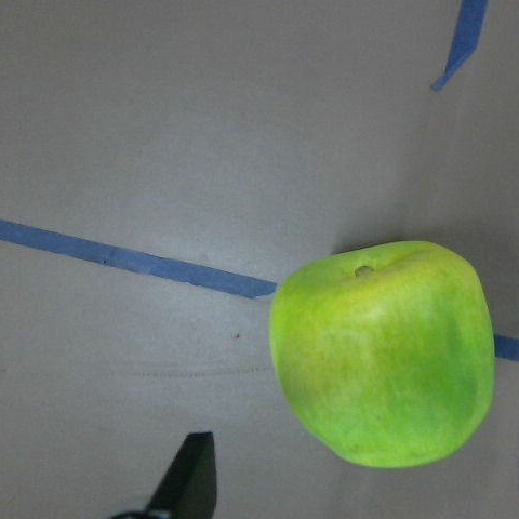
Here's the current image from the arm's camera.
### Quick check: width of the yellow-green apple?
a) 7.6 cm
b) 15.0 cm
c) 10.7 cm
a) 7.6 cm

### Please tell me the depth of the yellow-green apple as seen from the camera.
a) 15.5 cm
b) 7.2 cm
a) 15.5 cm

